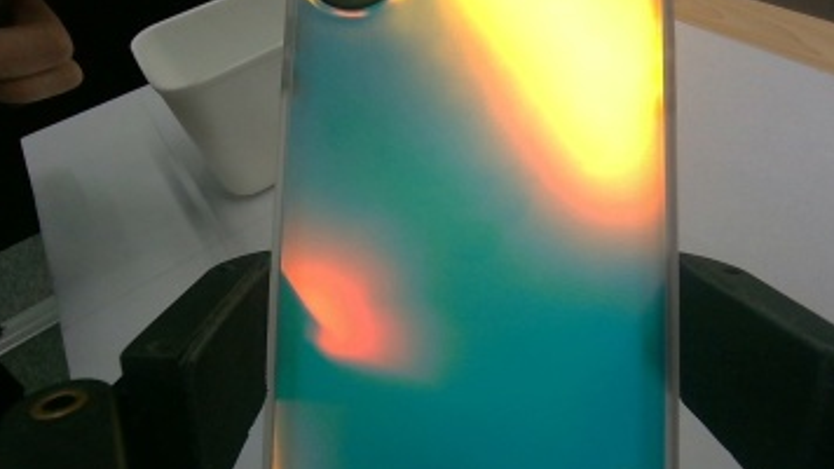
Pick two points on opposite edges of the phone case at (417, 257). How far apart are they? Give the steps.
True span: about 6.6 cm
Opposite edges: (272, 257), (675, 257)
Span in pixels = 675 - 272 = 403 px
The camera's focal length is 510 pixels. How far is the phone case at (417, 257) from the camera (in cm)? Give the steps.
Distance = focal length * true span / span in pixels = 510 * 6.6 / 403 = 8.4 cm
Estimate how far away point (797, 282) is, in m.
0.250
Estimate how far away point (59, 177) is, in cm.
42.1
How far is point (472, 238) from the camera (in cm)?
8.3
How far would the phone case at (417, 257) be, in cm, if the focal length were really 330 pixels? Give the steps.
Distance = focal length * true span / span in pixels = 330 * 6.6 / 403 = 5.4 cm
